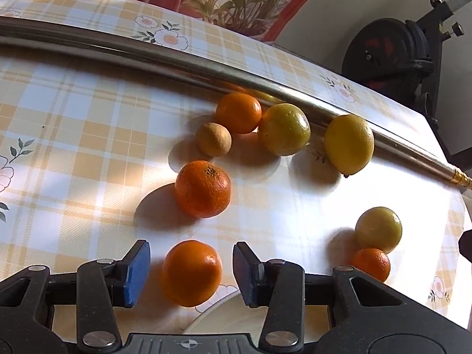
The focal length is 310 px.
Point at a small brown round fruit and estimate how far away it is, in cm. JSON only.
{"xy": [212, 138], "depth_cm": 23.2}
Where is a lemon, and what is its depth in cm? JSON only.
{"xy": [349, 136], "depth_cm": 27.3}
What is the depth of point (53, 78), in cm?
23.2
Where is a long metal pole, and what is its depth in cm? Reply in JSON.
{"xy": [190, 69], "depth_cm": 26.5}
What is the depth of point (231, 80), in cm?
27.4
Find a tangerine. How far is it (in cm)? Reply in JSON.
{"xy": [201, 183], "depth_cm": 19.8}
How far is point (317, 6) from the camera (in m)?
1.17
